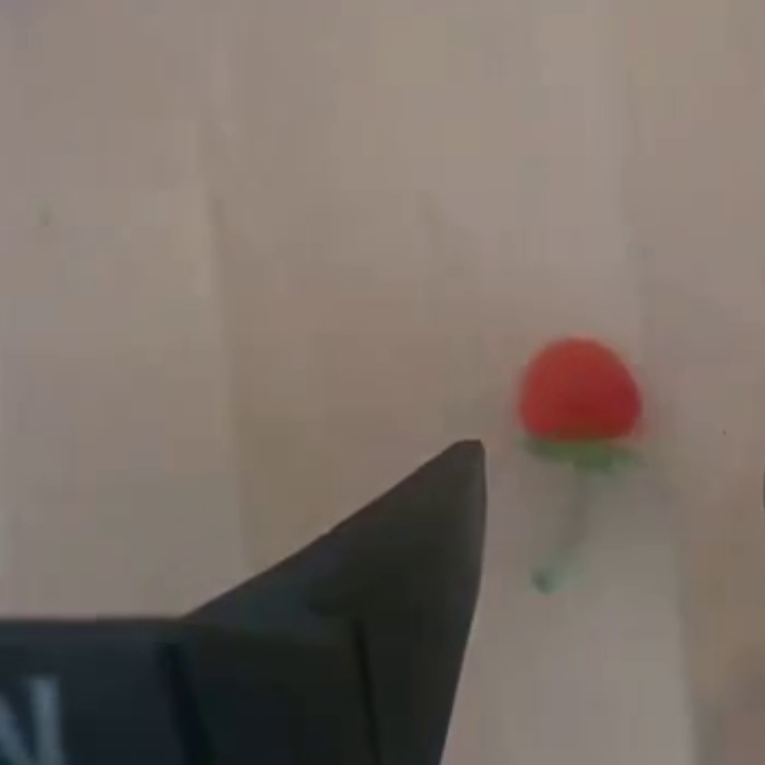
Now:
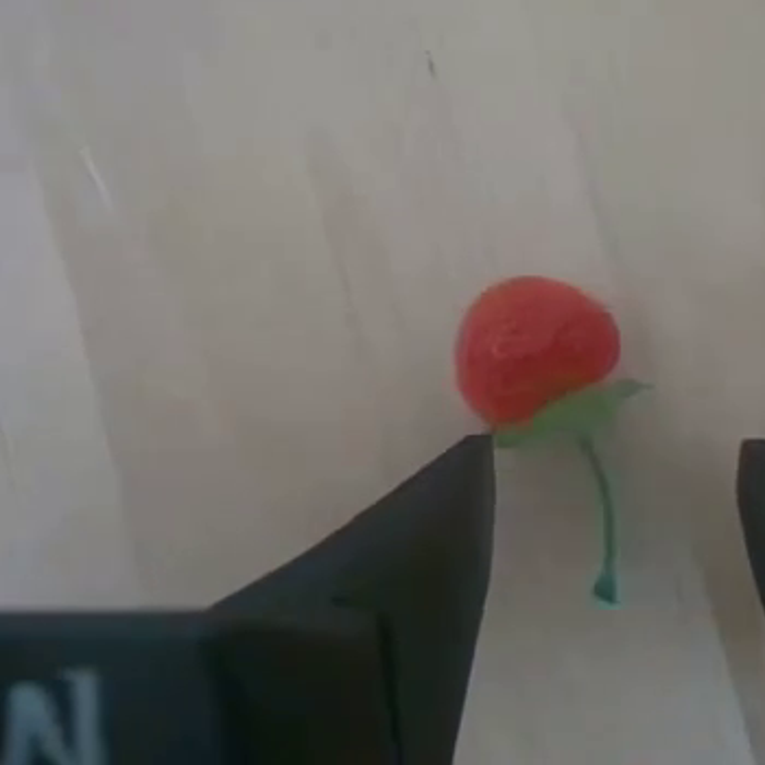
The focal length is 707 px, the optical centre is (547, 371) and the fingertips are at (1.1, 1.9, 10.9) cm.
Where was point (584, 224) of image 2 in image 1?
[629, 299]
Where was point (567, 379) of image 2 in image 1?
[597, 430]
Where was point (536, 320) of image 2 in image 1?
[582, 381]
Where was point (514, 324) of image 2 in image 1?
[566, 380]
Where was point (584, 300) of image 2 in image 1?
[620, 370]
